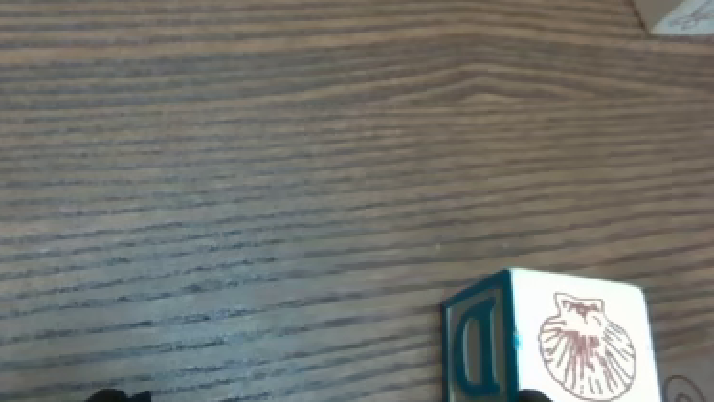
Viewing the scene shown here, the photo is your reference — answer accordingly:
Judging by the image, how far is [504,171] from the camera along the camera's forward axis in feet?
0.551

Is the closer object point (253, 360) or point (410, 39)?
point (253, 360)

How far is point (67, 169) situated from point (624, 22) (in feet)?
0.577

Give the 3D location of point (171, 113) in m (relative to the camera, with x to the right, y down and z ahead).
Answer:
(-0.044, -0.020, 0.143)

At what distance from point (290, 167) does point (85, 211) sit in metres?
0.047

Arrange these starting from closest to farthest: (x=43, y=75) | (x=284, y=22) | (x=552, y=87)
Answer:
(x=43, y=75) < (x=284, y=22) < (x=552, y=87)

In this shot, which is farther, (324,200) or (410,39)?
(410,39)

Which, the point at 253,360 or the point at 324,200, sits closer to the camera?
the point at 253,360

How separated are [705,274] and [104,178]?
0.158 metres

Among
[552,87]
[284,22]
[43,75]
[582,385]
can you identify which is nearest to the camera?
[582,385]

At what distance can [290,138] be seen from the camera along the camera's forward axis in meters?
0.151

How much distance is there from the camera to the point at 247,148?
0.146 metres

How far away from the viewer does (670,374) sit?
143mm

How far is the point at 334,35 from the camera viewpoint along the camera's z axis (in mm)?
168

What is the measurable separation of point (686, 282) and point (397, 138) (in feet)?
0.286

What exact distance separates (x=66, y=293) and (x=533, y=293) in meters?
0.091

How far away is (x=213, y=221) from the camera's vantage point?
13.6cm

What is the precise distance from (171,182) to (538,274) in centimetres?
8.0

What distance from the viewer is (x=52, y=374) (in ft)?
0.372

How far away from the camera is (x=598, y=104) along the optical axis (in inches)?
7.46

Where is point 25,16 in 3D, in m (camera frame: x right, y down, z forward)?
(-0.078, -0.044, 0.141)

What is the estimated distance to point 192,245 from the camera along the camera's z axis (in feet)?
0.434

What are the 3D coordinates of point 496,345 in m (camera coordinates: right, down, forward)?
(0.026, 0.028, 0.121)
